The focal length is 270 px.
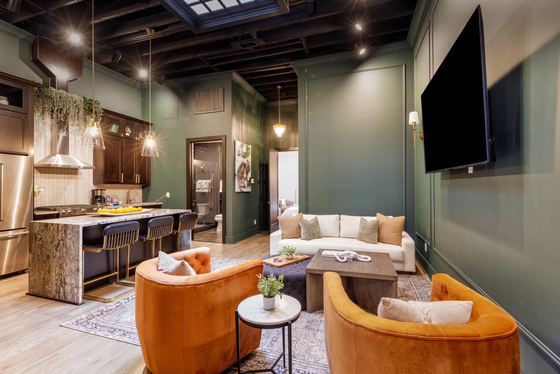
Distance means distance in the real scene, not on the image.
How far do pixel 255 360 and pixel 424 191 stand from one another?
3151mm

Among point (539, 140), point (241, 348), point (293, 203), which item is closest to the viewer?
point (539, 140)

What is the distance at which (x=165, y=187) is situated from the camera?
21.0 feet

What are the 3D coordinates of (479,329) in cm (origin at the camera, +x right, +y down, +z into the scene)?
(71, 51, 97)

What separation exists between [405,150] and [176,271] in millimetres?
4111

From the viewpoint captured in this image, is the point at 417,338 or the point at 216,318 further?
the point at 216,318

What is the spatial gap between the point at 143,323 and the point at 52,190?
14.2ft

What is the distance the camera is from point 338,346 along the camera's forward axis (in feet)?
3.82

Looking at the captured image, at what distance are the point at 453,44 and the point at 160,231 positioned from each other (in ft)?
12.9

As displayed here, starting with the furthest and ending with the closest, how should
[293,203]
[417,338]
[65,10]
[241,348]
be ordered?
[293,203]
[65,10]
[241,348]
[417,338]

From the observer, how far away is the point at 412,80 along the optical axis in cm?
455

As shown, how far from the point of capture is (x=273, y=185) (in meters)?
7.50

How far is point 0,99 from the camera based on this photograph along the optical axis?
3773 millimetres

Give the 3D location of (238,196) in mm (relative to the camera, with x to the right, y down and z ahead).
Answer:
(-947, 209, 6152)

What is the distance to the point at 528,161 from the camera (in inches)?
56.8

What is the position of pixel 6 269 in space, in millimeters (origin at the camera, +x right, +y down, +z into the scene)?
(-3746, 1131, 3730)

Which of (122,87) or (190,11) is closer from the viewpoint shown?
(190,11)

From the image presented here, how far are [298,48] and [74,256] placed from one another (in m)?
4.61

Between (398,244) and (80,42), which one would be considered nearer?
(398,244)

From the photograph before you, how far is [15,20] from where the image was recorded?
3957 mm

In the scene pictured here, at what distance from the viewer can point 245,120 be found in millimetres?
6562

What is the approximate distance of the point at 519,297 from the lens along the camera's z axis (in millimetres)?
1519

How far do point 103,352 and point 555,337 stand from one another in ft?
9.10
